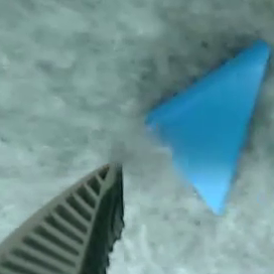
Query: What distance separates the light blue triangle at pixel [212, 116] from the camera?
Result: Roughly 11.5cm.
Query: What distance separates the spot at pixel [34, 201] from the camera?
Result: Roughly 13.6cm.
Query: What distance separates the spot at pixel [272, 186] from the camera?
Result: Roughly 13.3cm.
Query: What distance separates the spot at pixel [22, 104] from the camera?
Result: Roughly 12.2cm.
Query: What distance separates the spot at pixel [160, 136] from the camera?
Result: Roughly 12.5cm.
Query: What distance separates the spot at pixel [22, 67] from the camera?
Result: Roughly 11.7cm.
